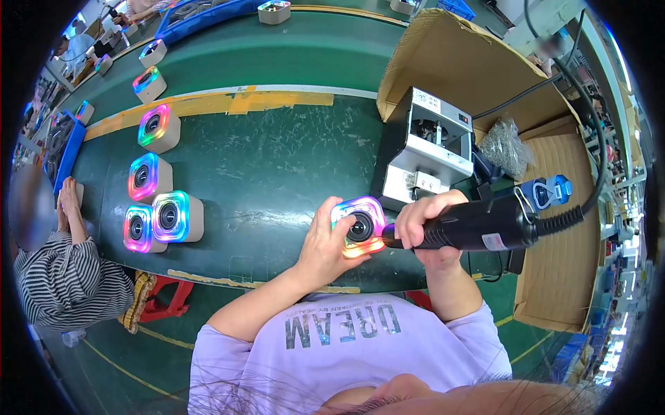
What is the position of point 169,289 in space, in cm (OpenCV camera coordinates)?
(-76.3, 34.7, 71.0)

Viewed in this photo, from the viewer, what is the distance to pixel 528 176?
17.90 inches

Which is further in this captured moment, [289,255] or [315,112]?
[315,112]

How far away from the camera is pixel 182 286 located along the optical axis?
780mm

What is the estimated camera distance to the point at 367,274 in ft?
1.274

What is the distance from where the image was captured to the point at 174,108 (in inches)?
14.39

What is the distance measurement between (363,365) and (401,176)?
0.936 feet

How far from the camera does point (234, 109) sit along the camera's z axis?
38.9 cm

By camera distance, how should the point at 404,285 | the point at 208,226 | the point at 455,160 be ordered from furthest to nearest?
1. the point at 404,285
2. the point at 208,226
3. the point at 455,160

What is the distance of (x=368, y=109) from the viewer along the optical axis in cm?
42.7

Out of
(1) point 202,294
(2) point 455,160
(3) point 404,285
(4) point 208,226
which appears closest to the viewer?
(2) point 455,160

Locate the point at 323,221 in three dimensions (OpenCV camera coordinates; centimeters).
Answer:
(-1.8, 1.1, 30.5)

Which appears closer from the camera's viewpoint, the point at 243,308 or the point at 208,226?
the point at 243,308

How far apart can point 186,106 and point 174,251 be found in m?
0.338

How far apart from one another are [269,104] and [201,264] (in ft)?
1.174

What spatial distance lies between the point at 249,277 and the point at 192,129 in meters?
0.350

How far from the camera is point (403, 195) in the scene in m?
0.333

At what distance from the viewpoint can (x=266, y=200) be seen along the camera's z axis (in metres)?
0.380

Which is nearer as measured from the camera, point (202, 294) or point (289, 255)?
point (289, 255)

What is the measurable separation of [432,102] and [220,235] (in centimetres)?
44.1

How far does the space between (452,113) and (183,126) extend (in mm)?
558

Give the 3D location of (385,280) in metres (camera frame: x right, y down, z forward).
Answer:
(0.096, 0.129, 0.391)

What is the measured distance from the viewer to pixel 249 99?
396 millimetres
